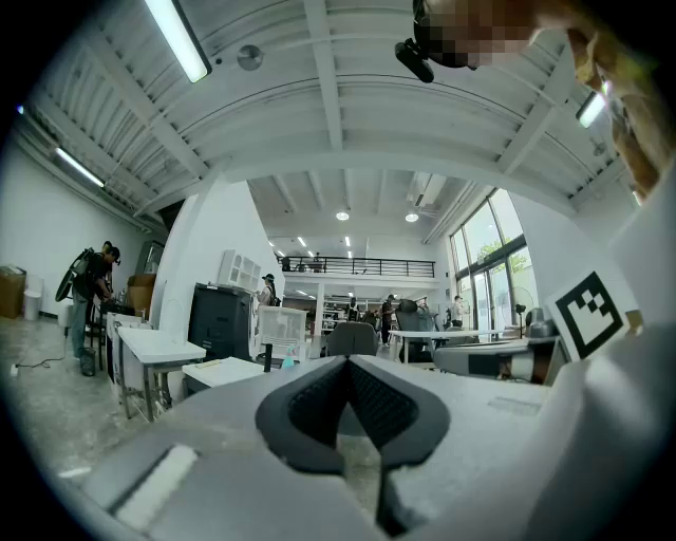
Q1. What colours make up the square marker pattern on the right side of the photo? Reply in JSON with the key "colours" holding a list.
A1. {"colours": ["black", "white"]}

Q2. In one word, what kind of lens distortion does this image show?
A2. Fisheye

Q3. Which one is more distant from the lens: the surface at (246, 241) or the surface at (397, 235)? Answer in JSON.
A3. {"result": "surface at (397, 235)"}

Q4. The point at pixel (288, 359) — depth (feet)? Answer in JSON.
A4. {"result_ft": 2.7}

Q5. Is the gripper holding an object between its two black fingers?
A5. No, it's empty.

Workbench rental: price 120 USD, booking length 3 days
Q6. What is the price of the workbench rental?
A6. 120 USD

